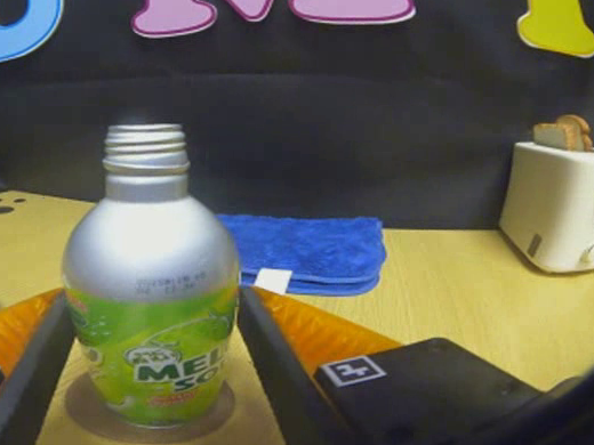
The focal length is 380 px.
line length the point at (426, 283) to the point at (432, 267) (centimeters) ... 4.1
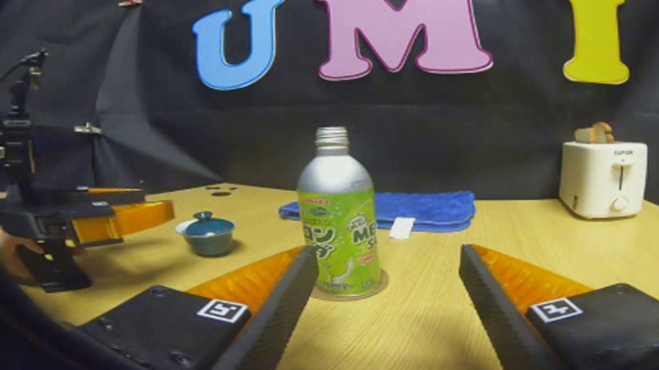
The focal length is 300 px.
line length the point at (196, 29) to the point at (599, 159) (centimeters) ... 102.1
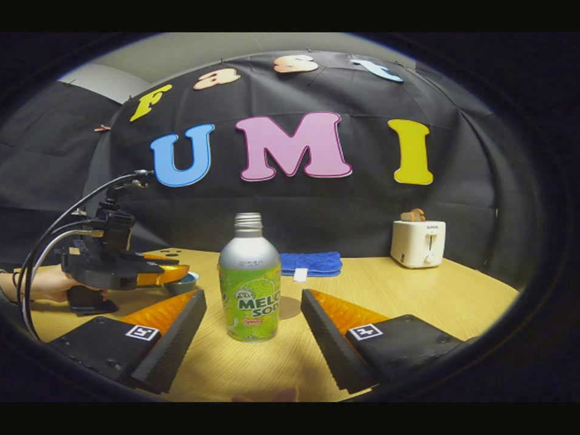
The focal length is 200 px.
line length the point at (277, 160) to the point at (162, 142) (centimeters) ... 51.5
